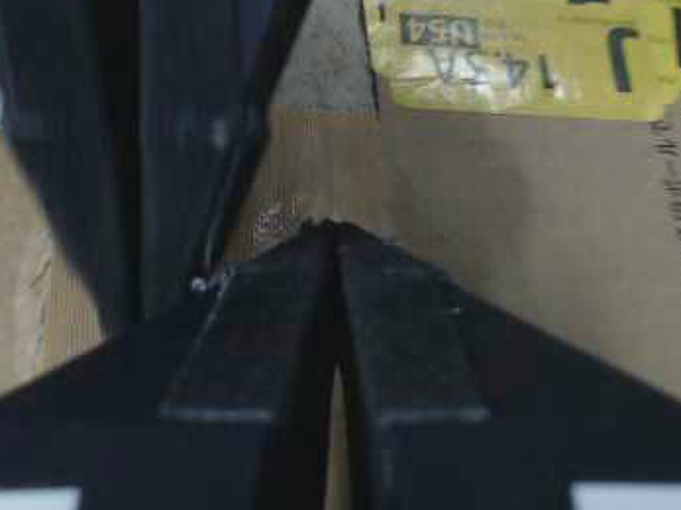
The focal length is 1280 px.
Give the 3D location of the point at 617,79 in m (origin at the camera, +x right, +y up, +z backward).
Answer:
(0.048, 0.030, -0.218)

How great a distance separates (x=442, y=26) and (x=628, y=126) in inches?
1.42

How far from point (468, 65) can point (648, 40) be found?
0.113ft

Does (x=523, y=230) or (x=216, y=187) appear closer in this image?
(x=216, y=187)

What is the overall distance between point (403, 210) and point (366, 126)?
0.59 inches

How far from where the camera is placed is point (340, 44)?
0.212 m

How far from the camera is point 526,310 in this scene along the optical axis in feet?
0.630

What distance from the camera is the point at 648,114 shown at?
0.706 feet

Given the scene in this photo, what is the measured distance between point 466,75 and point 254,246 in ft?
0.167

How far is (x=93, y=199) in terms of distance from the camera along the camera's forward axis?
0.411 ft

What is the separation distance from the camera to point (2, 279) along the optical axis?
18.7 cm

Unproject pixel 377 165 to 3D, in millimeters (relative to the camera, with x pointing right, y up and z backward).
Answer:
(6, 14, -199)

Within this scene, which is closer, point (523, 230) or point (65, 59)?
point (65, 59)

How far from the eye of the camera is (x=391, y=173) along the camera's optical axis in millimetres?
202

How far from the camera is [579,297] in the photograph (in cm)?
19.4

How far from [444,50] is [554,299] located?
5.0 cm

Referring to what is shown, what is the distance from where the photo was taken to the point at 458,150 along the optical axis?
20.6 centimetres

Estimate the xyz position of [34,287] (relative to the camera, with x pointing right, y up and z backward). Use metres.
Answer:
(-0.045, -0.005, -0.187)

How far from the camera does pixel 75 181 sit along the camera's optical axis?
0.409 ft
